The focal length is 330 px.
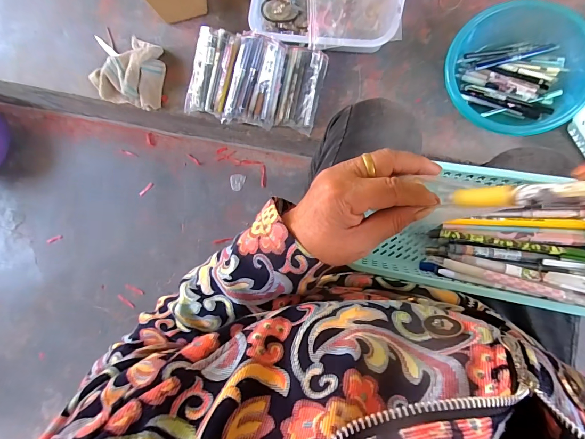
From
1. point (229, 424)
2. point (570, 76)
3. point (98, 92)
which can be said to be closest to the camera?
point (229, 424)

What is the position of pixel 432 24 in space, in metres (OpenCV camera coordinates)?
(0.279, -0.389, 0.651)

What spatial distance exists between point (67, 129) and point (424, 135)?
1.03 meters

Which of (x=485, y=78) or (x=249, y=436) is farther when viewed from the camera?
(x=485, y=78)

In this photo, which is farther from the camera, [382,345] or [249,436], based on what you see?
[382,345]

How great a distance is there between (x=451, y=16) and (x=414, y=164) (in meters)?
0.59

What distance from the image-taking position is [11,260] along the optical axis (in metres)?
1.03

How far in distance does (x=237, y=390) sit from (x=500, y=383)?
13.7 cm

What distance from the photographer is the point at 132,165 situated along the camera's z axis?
0.96m

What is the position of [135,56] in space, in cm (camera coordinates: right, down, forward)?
(-33.9, -35.1, 70.5)

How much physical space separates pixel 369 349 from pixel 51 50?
1029 millimetres

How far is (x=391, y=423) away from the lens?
12.7 cm

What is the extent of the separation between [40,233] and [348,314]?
1.11 meters

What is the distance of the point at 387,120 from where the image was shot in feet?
1.34

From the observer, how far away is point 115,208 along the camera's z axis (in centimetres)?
94.8

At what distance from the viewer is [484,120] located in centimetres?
55.6

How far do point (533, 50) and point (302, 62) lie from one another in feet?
1.34

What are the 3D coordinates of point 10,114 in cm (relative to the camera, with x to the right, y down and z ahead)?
(-87.8, -32.7, 101.8)

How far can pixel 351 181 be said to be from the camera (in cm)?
22.9

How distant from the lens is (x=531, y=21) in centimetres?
56.7

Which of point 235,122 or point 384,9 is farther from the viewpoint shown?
point 235,122

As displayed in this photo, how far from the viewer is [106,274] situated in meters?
0.94

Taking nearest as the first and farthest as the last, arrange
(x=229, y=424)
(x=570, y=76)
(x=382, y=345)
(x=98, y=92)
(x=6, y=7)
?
(x=229, y=424)
(x=382, y=345)
(x=570, y=76)
(x=98, y=92)
(x=6, y=7)
